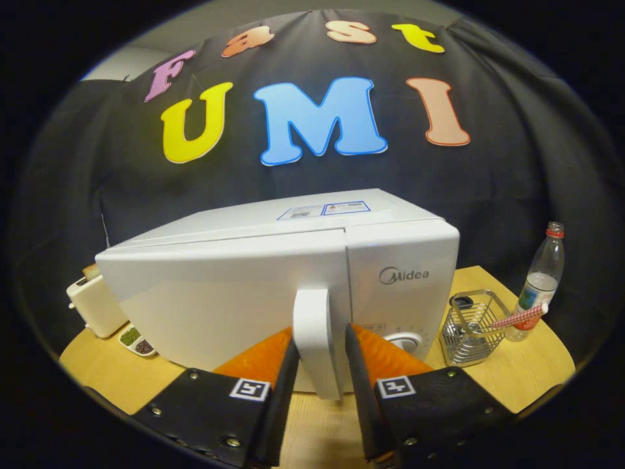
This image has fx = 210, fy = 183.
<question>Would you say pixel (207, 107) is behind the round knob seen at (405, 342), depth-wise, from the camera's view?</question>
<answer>yes</answer>
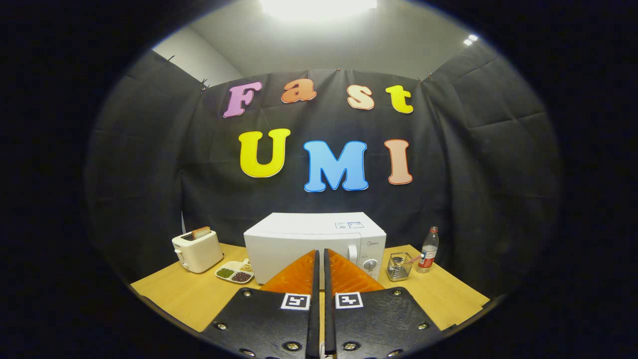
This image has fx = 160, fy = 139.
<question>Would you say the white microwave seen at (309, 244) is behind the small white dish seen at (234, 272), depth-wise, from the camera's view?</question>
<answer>no</answer>
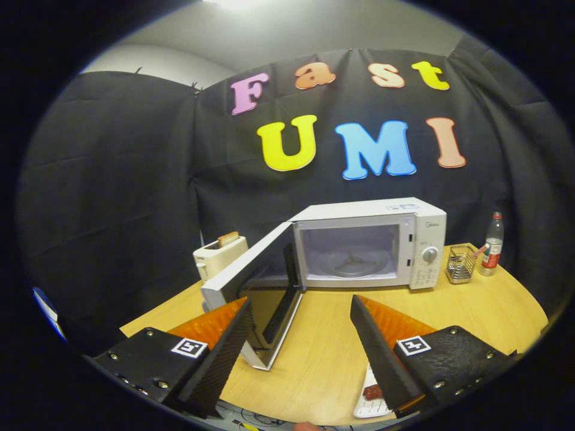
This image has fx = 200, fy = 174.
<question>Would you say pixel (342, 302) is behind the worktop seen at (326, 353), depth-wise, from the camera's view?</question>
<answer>yes</answer>
